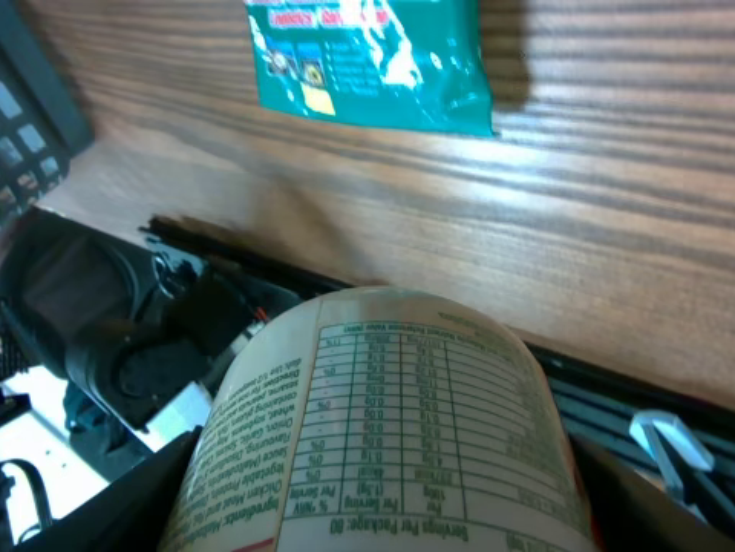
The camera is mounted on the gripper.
From the viewpoint of this photo, the point at (x=6, y=166) is 411 millimeters away.
From the camera's viewpoint, the farther of the point at (x=565, y=390) and the point at (x=728, y=341) is the point at (x=565, y=390).
Going straight from the point at (x=6, y=166) to the point at (x=728, y=341) covers 509 millimeters.
Of the point at (x=294, y=126) and the point at (x=13, y=528), the one farther from the camera is the point at (x=13, y=528).
The camera sees the point at (x=409, y=40) at a depth of 188 millimeters.
The depth of the point at (x=97, y=138) is 473 millimeters.
The vector from the point at (x=409, y=40) to the point at (x=565, y=390) has a length of 204 millimeters.
In the real scene, the point at (x=97, y=138) and the point at (x=13, y=528) are separated by 327 millimeters, point to point.
